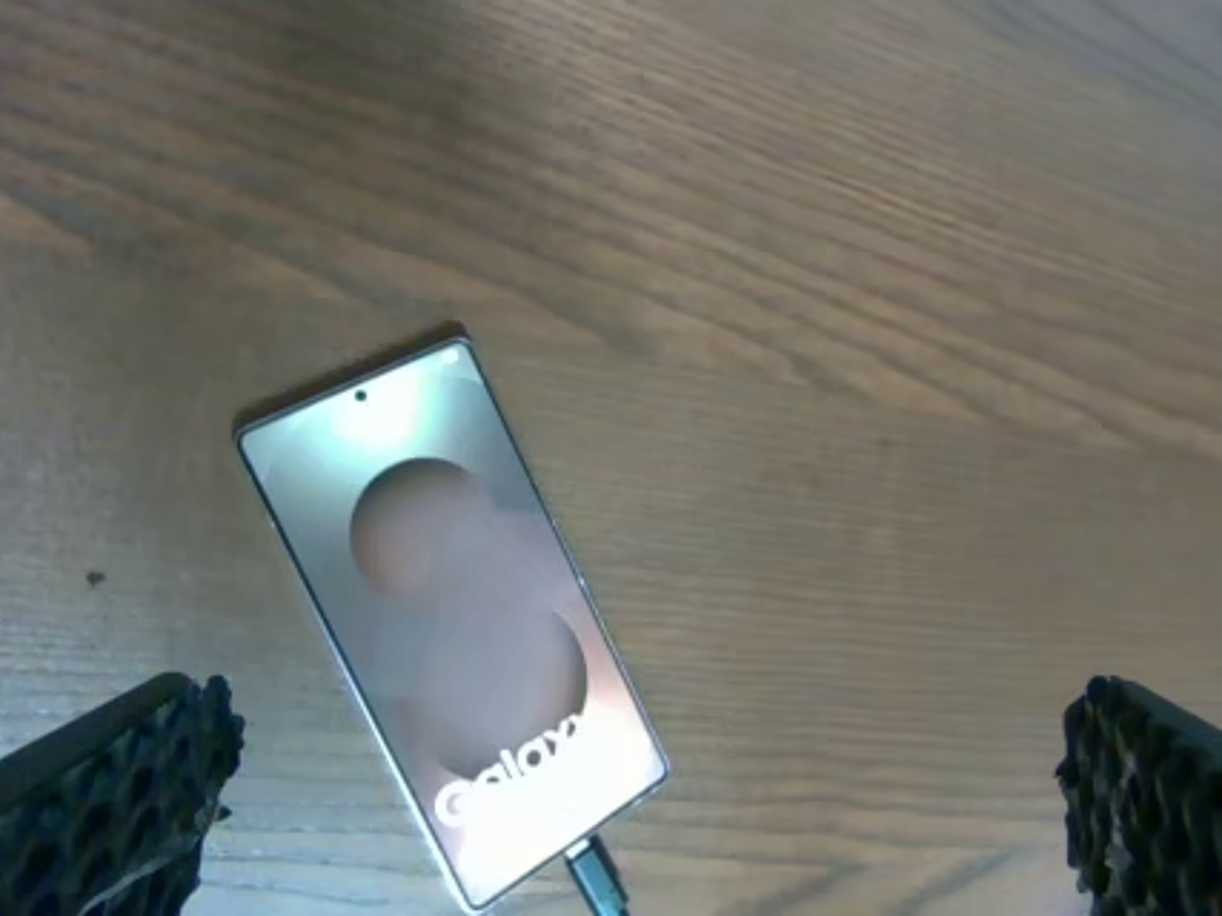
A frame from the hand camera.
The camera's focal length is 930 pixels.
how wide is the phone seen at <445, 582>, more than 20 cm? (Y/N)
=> N
